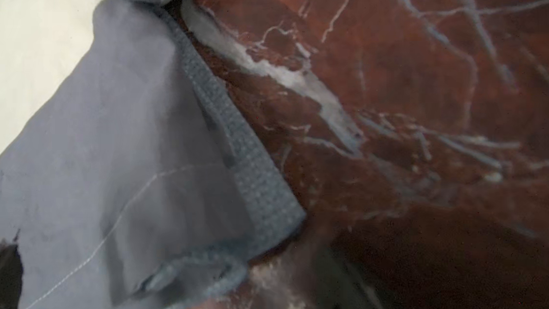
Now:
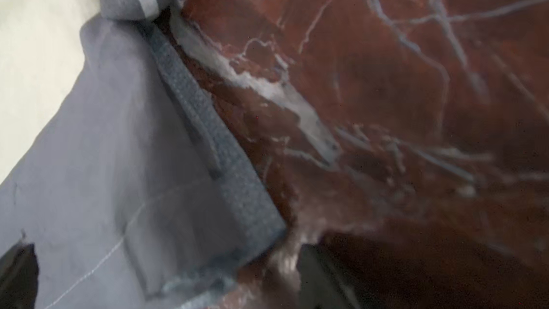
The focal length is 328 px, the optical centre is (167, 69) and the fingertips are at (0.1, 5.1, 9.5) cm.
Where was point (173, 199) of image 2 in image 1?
[186, 175]
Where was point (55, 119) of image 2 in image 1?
[50, 103]
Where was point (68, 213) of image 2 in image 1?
[64, 203]
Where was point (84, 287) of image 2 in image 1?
[79, 277]
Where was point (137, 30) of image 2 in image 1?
[153, 13]
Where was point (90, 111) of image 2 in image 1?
[95, 93]
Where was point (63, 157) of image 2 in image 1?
[60, 144]
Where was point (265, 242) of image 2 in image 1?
[284, 231]
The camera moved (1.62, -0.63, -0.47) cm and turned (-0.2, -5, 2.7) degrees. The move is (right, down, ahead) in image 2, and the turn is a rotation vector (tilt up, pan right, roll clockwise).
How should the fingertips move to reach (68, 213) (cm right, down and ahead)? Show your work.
Match in image 1: (64, 203)
Lens distortion: small
Without the rotation = (64, 203) rotated by (0.2, 5, -2.7) degrees = (101, 203)
Disparity in x = 101 - 68 = 33 px
Pixels from centre = 101 - 167 = -66 px
Depth = (focal length * move right - pixels from centre * move ahead) / disparity = (328 * 1.62 - (-66) * (-0.47)) / 33 = (531.36 - 31.02) / 33 = 500.34 / 33 = 15.2 cm
Right of the camera ~ -4.6 cm
Down from the camera ~ 6.2 cm
From the fingertips = (right, down, depth) - fingertips = (-4.6, 6.2, 15.2) - (0.1, 5.1, 9.5) = (-4.7, 1.1, 5.7) cm
Is that point where the fingertips would close? no
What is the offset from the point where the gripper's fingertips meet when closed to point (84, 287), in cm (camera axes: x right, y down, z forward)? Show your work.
Match in image 1: (79, 277)
Lens distortion: small
Without the rotation = (79, 277) rotated by (0.2, 5, -2.7) degrees = (119, 275)
Disparity in x = 119 - 84 = 35 px
Pixels from centre = 119 - 167 = -48 px
Depth = (focal length * move right - pixels from centre * move ahead) / disparity = (328 * 1.62 - (-48) * (-0.47)) / 35 = (531.36 - 22.56) / 35 = 508.8 / 35 = 14.5 cm
Right of the camera ~ -3.7 cm
Down from the camera ~ 9.0 cm
From the fingertips = (right, down, depth) - fingertips = (-3.7, 9.0, 14.5) - (0.1, 5.1, 9.5) = (-3.8, 3.9, 5.0) cm
Is that point where the fingertips would close? no
